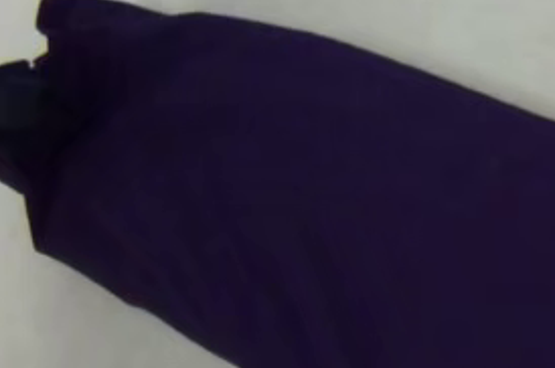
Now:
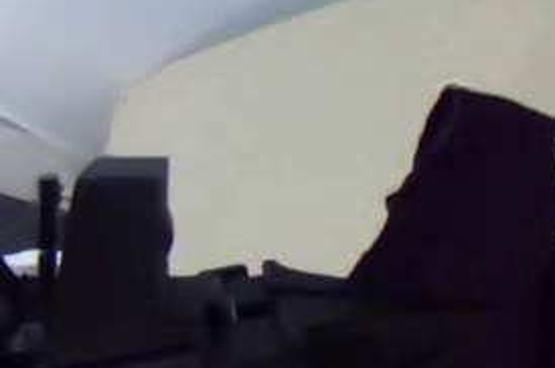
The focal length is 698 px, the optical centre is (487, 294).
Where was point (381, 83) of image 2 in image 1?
out of view
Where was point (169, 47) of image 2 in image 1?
out of view
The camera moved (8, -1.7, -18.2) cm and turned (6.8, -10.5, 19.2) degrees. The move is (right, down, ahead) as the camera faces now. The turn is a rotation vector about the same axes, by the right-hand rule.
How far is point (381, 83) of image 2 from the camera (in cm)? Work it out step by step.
Match in image 1: out of view, so can't triangulate
Depth by eye ≈ 52.5 cm
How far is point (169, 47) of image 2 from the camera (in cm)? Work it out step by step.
Match in image 1: out of view, so can't triangulate
Depth by eye ≈ 70.8 cm
